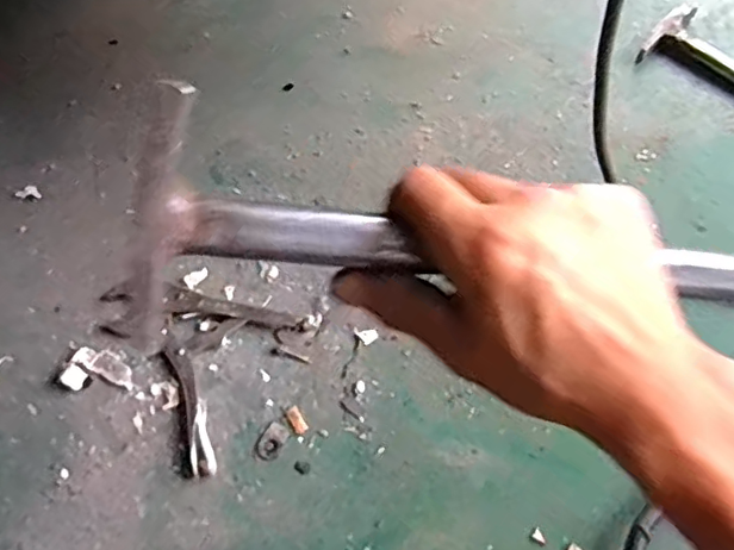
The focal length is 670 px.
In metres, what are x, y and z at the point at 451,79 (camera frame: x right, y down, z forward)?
(0.104, -0.243, 0.813)

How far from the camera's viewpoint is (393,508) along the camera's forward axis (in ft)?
1.989

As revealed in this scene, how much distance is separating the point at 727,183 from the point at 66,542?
0.759 meters

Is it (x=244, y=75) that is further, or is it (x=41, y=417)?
(x=244, y=75)

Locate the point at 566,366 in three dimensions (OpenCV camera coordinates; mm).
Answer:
(68, 31, 230)

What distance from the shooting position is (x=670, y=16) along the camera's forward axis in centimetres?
81.4

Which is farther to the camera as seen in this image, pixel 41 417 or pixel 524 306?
pixel 41 417

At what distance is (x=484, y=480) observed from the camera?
61.1 centimetres

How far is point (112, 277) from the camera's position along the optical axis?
0.725m

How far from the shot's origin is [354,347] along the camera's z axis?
672 millimetres

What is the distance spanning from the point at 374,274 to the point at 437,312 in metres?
0.029

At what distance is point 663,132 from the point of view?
761mm

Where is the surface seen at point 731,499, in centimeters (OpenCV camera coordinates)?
(11.5, 7.0, 21.4)

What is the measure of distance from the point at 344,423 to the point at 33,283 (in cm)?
38.0

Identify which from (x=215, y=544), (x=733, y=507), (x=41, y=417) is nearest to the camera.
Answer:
(x=733, y=507)

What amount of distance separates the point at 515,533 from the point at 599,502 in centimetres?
7.9

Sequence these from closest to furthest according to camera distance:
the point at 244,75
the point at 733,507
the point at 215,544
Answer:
the point at 733,507 → the point at 215,544 → the point at 244,75

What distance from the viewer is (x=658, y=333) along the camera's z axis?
23.6 cm

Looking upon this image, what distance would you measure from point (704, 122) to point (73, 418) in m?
0.762

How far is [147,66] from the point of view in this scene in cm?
88.6

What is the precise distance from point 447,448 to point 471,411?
0.138ft

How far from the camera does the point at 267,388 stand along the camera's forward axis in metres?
0.664

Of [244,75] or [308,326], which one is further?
[244,75]
